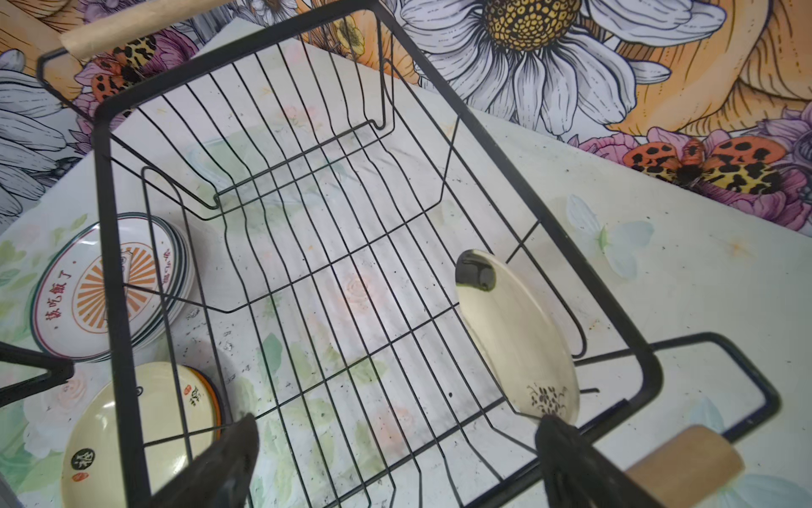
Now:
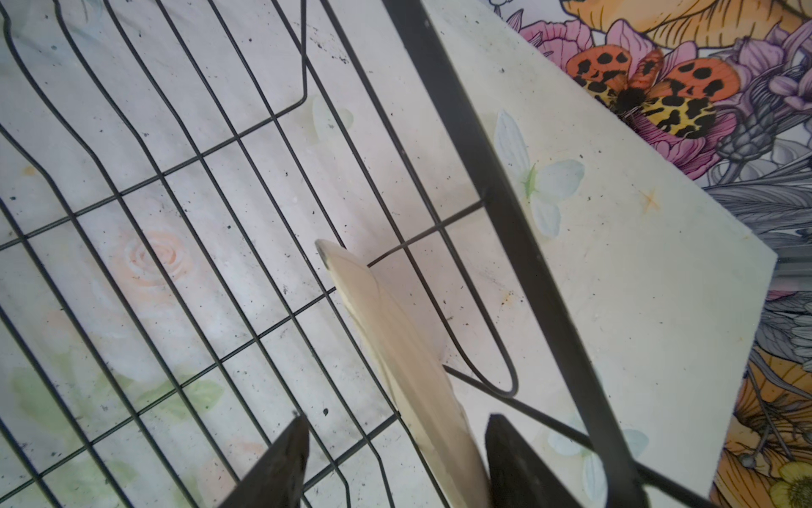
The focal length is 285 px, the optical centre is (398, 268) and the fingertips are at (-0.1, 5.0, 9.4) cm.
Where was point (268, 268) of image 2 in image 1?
[419, 292]
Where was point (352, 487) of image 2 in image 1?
[472, 442]
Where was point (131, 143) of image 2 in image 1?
[356, 228]
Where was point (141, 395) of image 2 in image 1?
[347, 361]
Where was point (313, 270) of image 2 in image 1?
[445, 293]
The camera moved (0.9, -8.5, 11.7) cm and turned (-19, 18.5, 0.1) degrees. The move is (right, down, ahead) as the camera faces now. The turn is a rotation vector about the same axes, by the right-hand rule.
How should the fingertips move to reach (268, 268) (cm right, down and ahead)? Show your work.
Match in image 1: (419, 292)
Lens distortion: small
With the camera's turn undone = (419, 292) rotated by (19, -18.5, -0.1) degrees = (324, 194)
Disparity in y = 194 - 268 = -74 px
Pixels from centre = 194 - 268 = -74 px
Depth = (focal length * move down - pixels from centre * move ahead) / disparity = (285 * (-8.5) - (-74) * 11.7) / (-74) = (-2422.5 - (-865.8)) / (-74) = -1556.7 / (-74) = 21.0 cm
Right of the camera = (x - centre x) * depth / focal length = (268 - 398) * 21.0 / 285 = -9.6 cm
Down from the camera = (y - centre y) * depth / focal length = (268 - 268) * 21.0 / 285 = 0.0 cm
Offset = (right, down, depth) - fingertips = (-9.6, 0.0, 21.0) - (-0.1, 5.0, 9.4) = (-9.5, -5.0, 11.6) cm
Would closing now pinch that exact spot? no
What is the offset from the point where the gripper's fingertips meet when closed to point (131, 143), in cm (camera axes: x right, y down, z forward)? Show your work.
Match in image 1: (356, 228)
Lens distortion: small
With the camera's turn undone = (356, 228) rotated by (19, -18.5, -0.1) degrees = (240, 110)
Disparity in x = 240 - 131 = 109 px
Pixels from centre = 240 - 398 = -158 px
Depth = (focal length * move right - pixels from centre * move ahead) / disparity = (285 * 0.9 - (-158) * 11.7) / 109 = (256.5 - (-1848.6)) / 109 = 2105.1 / 109 = 19.3 cm
Right of the camera ~ -18.1 cm
Down from the camera ~ -8.1 cm
Offset = (right, down, depth) - fingertips = (-18.1, -8.1, 19.3) - (-0.1, 5.0, 9.4) = (-18.0, -13.1, 9.9) cm
Would closing now pinch that exact spot? no
